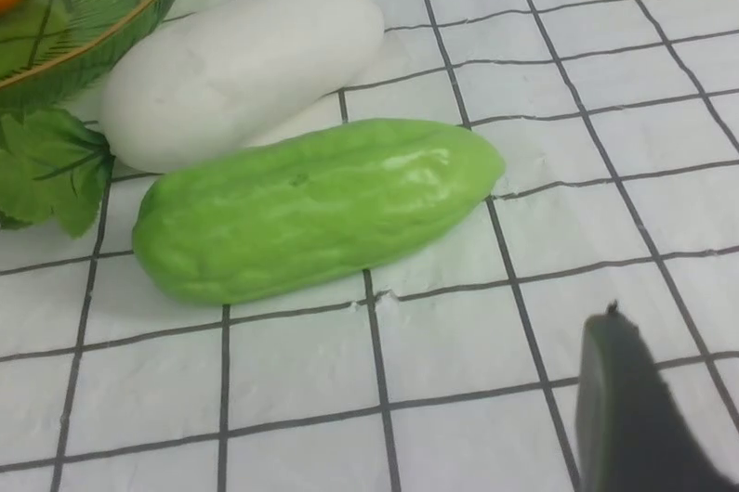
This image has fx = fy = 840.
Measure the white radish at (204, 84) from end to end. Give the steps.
True span: about 12.5 cm
Opposite edges: (101, 125), (382, 16)
Apparent span = sqrt((382 - 101)^2 + (125 - 16)^2) = 301 px
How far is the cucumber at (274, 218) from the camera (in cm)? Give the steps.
True span: about 12.7 cm
Opposite edges: (135, 253), (503, 161)
Apparent span = sqrt((503 - 135)^2 + (253 - 161)^2) = 379 px
Depth = focal length * true span / apparent span = 840 * 12.7 / 379 = 28.1 cm
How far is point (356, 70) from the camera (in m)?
0.36
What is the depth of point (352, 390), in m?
0.26
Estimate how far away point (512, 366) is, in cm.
25.7
